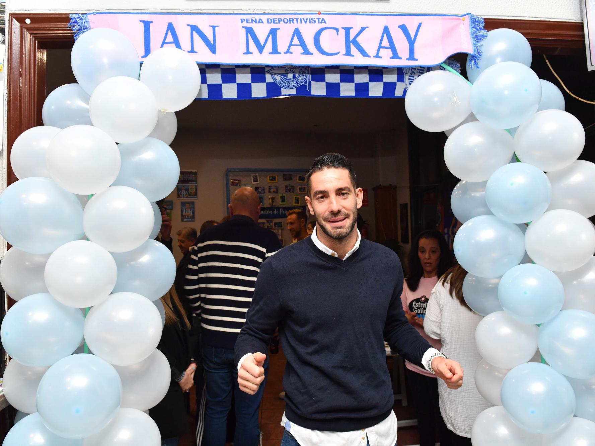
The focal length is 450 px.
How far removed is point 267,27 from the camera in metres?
2.05

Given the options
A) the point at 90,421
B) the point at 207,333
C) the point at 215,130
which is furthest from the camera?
the point at 215,130

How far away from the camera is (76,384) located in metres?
1.33

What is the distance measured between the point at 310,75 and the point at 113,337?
4.68ft

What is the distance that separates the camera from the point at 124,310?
1450mm

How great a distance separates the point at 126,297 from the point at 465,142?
1.40m

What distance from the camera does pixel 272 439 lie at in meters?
3.15

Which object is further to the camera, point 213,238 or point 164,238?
point 164,238

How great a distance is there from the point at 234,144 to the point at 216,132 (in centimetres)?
29

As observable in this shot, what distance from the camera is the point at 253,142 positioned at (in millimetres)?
6272

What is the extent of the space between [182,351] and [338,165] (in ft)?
3.98

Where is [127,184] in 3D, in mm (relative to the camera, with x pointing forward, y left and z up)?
(1627, 624, 141)

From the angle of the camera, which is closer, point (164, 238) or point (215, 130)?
point (164, 238)

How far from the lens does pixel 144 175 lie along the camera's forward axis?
162 centimetres

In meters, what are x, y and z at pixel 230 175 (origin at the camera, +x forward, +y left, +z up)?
(6.13, 0.92, 0.66)

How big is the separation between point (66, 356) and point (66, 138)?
72 centimetres

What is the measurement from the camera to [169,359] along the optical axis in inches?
80.8

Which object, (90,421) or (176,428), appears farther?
(176,428)

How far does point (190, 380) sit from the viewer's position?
2.18 m

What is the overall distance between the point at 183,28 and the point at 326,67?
0.67 meters

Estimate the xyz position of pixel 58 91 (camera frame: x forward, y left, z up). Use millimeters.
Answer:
(1694, 917, 506)

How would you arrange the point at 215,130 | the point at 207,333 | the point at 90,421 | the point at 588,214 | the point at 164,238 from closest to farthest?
the point at 90,421 < the point at 588,214 < the point at 207,333 < the point at 164,238 < the point at 215,130

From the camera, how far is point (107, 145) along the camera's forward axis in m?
1.46
